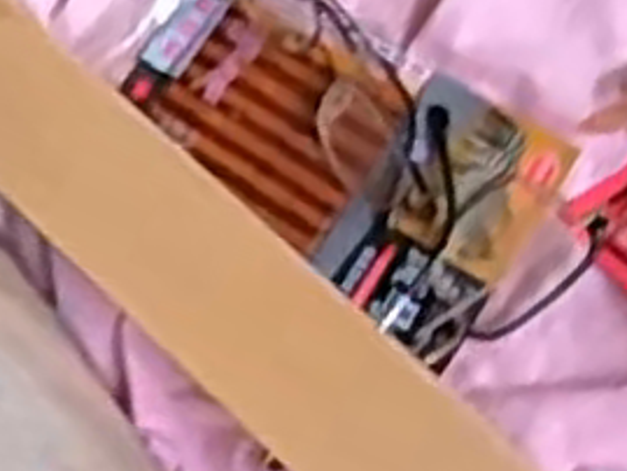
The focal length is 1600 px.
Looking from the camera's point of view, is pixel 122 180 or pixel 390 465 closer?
pixel 390 465

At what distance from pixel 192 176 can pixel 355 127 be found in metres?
0.062

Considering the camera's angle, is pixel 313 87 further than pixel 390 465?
Yes

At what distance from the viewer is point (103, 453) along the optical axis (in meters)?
0.518

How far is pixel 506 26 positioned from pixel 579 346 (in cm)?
11.8

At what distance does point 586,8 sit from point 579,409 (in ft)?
0.481

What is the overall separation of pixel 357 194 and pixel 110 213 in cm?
8.6

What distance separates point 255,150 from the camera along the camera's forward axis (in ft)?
1.884

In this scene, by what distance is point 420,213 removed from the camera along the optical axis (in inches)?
21.78

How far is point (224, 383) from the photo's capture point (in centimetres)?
52.1

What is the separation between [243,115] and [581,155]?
122 millimetres

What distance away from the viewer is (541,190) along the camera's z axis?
54.6 centimetres

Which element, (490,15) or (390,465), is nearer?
(390,465)

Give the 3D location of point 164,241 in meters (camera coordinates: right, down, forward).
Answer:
(-0.049, 0.002, 0.538)

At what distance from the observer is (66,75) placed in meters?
0.568

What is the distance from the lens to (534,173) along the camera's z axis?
546 millimetres

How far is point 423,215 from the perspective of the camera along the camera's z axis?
55.3cm

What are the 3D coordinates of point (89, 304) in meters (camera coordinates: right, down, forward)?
(-0.078, 0.024, 0.573)

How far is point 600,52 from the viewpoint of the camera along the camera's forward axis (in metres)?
0.571

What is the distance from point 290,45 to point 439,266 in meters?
0.099

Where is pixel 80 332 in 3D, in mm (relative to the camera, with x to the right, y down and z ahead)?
(-82, 34, 572)
